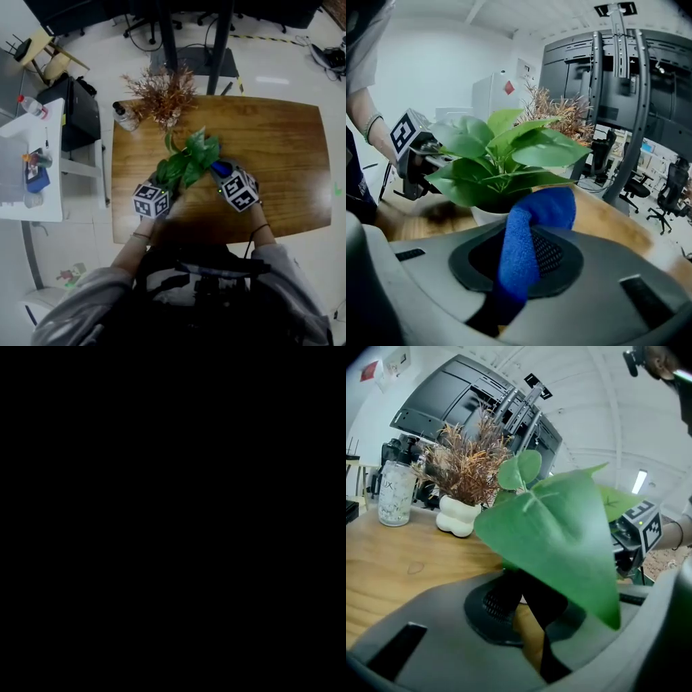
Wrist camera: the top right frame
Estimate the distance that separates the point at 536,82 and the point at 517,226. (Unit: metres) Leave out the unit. 2.53
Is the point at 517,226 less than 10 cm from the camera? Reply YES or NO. YES
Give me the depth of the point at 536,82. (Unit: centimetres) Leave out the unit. 168
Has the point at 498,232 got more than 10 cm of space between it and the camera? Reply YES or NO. NO
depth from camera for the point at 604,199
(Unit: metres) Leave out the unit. 0.36
